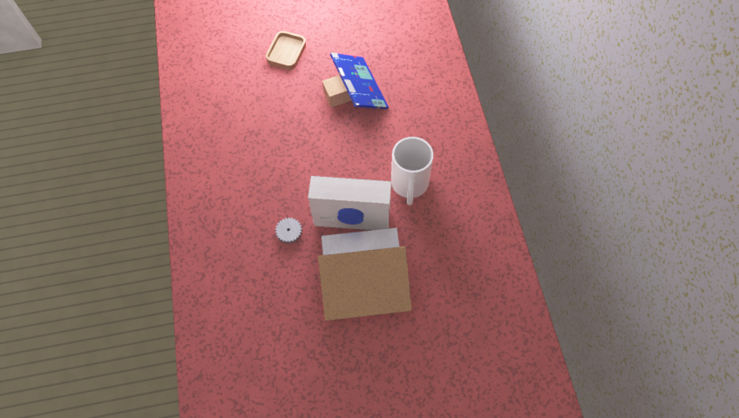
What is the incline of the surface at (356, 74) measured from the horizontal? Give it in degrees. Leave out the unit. 34
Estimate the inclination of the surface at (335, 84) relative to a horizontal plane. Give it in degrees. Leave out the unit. 0
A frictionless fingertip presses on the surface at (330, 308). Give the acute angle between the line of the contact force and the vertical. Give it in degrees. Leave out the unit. 32
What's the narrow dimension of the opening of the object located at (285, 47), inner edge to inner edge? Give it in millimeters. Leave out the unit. 59
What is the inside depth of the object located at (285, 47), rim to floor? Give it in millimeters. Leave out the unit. 12
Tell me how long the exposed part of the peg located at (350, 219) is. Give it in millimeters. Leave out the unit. 11
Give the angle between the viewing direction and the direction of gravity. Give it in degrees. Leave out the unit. 26
